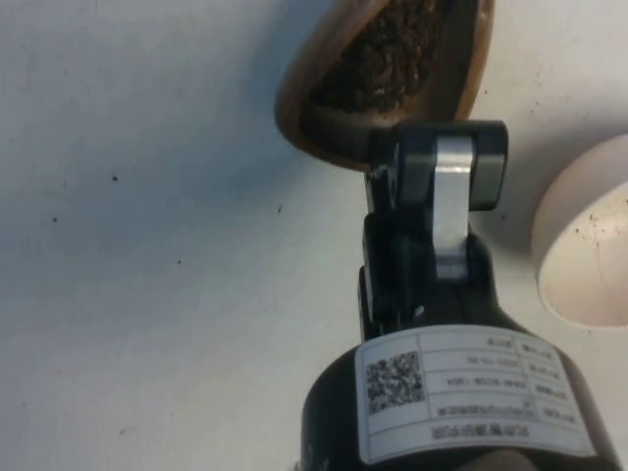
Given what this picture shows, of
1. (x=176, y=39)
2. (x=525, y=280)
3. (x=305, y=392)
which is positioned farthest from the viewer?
(x=305, y=392)

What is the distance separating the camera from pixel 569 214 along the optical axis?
10.83 inches

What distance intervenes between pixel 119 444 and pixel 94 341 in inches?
5.30

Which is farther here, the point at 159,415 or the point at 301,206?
the point at 159,415

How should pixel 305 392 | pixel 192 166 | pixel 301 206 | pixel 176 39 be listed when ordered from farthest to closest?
pixel 305 392 → pixel 301 206 → pixel 192 166 → pixel 176 39

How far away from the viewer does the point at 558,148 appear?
0.313 metres

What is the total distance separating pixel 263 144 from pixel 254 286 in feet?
0.342

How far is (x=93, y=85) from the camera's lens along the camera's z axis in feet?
0.868

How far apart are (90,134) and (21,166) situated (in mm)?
40

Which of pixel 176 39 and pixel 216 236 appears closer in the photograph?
pixel 176 39

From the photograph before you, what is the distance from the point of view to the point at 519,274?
0.381 m

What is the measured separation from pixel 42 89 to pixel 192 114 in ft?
0.212

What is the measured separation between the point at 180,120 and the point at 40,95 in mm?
60

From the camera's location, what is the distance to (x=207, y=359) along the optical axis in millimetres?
415

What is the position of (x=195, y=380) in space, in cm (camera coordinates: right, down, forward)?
(-8.7, 9.7, 43.1)

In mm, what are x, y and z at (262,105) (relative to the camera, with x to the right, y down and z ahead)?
(-25, -66, 279)

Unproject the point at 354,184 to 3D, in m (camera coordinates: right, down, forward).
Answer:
(0.021, -0.033, 0.317)

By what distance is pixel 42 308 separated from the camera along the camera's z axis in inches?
14.29

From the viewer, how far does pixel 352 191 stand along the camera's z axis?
0.320 meters

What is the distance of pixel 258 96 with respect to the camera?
0.904 ft

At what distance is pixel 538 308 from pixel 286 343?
17.3 cm

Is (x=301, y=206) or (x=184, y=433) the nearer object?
(x=301, y=206)

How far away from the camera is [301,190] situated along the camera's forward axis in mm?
317
